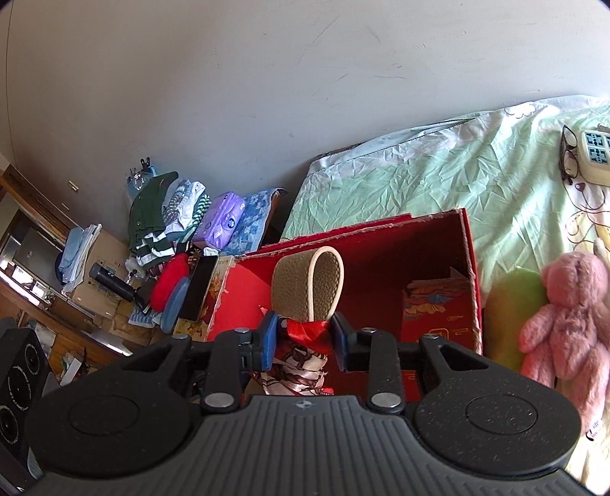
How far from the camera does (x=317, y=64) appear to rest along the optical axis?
48.6cm

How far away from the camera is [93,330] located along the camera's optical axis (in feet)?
9.332

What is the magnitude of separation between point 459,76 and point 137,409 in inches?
23.74

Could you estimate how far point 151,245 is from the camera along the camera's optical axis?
0.712 metres

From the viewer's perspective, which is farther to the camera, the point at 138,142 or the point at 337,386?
the point at 138,142

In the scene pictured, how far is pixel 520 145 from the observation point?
1.151 ft

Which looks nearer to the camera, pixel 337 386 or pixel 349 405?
pixel 349 405

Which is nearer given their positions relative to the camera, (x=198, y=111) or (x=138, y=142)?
(x=198, y=111)

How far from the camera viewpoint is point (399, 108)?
1.691 ft

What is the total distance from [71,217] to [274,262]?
241.9 cm

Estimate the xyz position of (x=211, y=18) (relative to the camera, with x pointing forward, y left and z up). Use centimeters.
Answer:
(42.4, 19.7, 47.5)

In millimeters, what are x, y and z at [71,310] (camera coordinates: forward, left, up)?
(2741, 3103, -835)

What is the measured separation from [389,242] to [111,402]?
275 millimetres

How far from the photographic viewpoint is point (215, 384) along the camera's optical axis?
0.201ft

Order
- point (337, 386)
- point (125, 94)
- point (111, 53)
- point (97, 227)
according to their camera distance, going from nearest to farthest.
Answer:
point (337, 386) < point (111, 53) < point (125, 94) < point (97, 227)

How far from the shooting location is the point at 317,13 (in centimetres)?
38.7

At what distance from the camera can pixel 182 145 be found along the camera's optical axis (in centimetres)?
79.3

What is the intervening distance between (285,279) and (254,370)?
5.3 centimetres

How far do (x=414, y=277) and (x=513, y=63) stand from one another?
44.9cm

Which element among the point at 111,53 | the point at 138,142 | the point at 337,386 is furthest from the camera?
the point at 138,142

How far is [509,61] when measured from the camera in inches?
13.06

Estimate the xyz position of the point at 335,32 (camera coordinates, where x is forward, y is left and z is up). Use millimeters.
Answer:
(414, -55, 397)

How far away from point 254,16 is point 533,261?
0.618 metres
